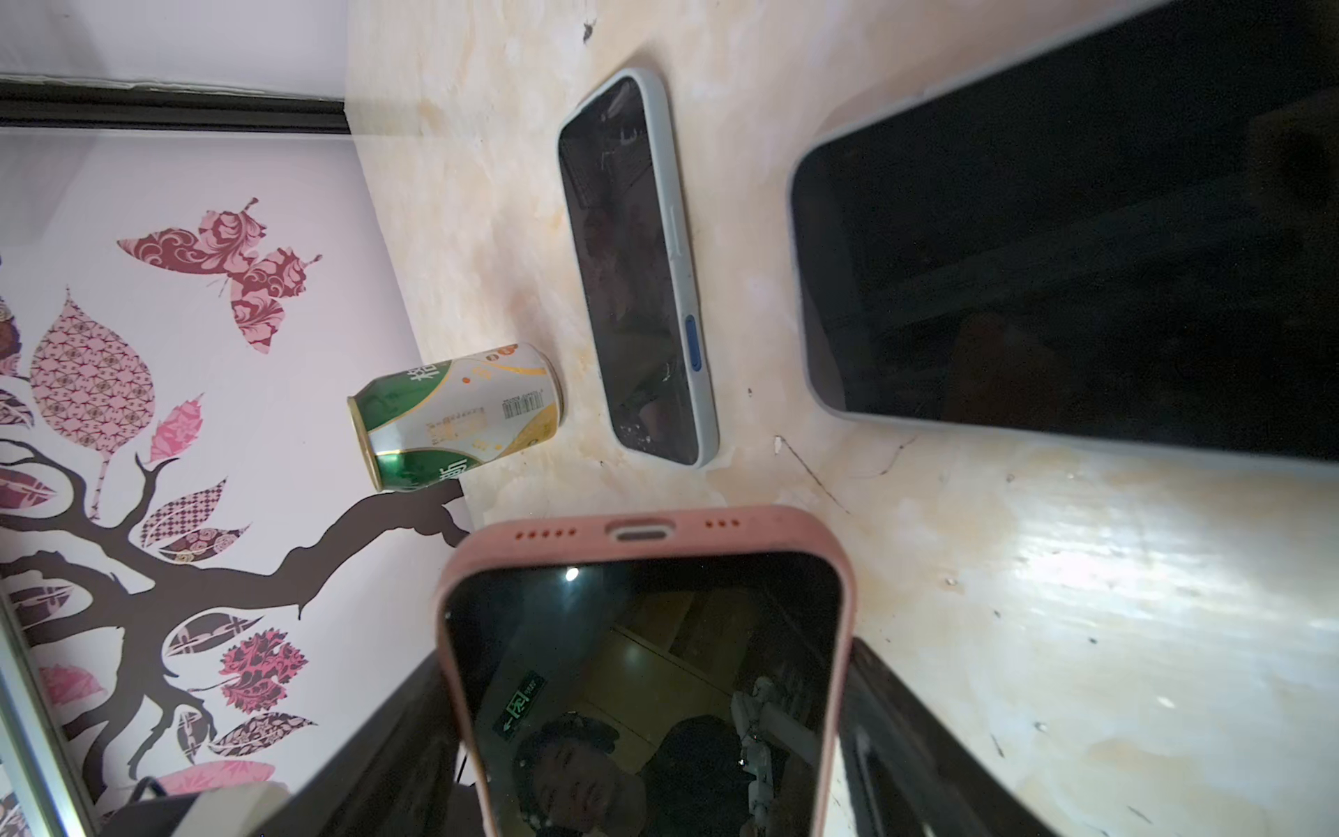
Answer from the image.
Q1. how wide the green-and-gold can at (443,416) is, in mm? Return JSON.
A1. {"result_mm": 61}

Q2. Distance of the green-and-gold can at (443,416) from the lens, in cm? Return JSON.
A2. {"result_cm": 26.2}

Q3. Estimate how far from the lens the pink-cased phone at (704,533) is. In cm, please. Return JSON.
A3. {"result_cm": 7.7}

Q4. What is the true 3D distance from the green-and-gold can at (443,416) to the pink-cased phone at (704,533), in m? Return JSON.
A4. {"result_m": 0.223}

